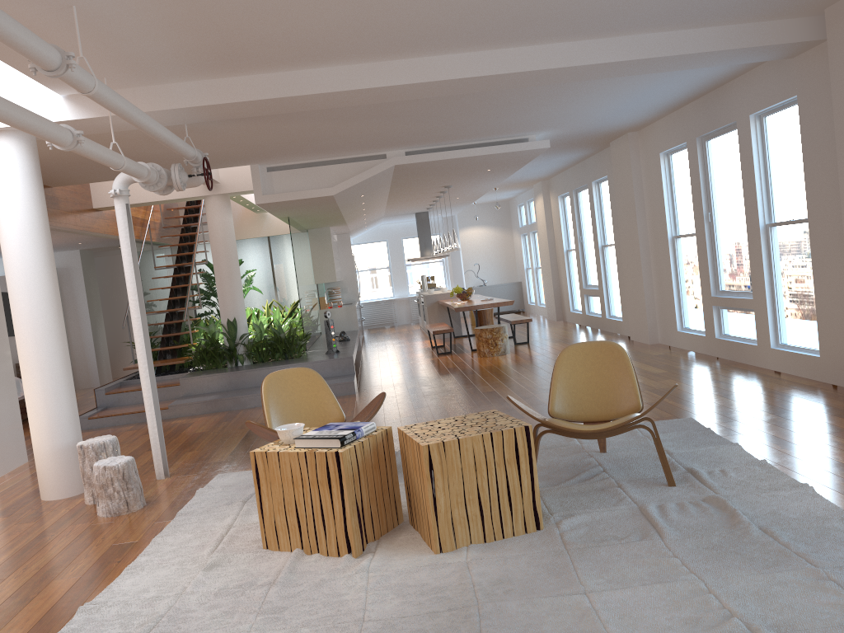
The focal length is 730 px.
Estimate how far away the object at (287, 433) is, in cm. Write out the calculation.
Endpoints: (274, 429), (303, 429)
True size ≈ 14.9 cm
Apparent size = 303 - 274 = 29 px
Depth = focal length × true size / apparent size = 730 × 14.9 / 29 = 375.1 cm
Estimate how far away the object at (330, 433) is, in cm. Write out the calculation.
Endpoints: (294, 438), (373, 431)
True size ≈ 40.3 cm
Apparent size = √((373 - 294)² + (438 - 431)²) = 79 px
Depth = focal length × true size / apparent size = 730 × 40.3 / 79 = 372.4 cm
